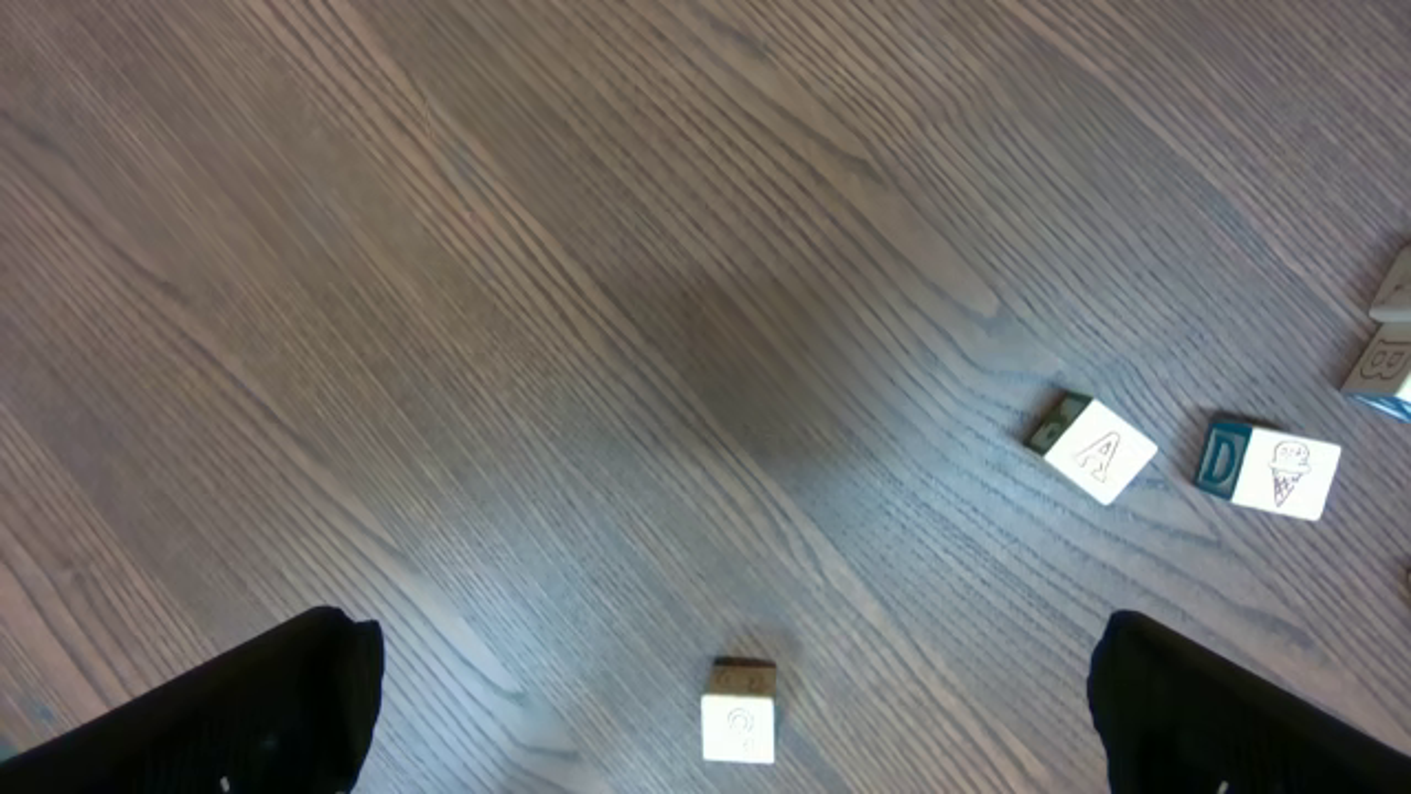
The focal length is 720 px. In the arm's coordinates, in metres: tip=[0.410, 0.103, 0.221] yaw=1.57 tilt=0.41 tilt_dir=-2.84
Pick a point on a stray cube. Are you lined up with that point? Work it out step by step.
Stray cube: at (737, 702)
Going straight down, the gripper lands at: (771, 442)
Gap right in the image ≈ -0.012 m
Gap up in the image ≈ -0.107 m
Image right, in the arm's axes = (cos(yaw), sin(yaw)) = (cos(1.57), sin(1.57)) = (0.001, 1.000)
Image up, in the arm's axes = (-sin(yaw), cos(yaw)) = (-1.000, 0.001)
Move = gap right × image right + gap up × image up = -0.012 × (0.001, 1.000) + (-0.107) × (-1.000, 0.001) = (0.107, -0.012) m
New position = tip + move = (0.410, 0.103) + (0.107, -0.012) = (0.517, 0.091) m
Distance to move = √(0.107² + (-0.012)²) = 0.108 m
Lined up (within 0.02 m)? 0.108 ≥ 0.02, so no
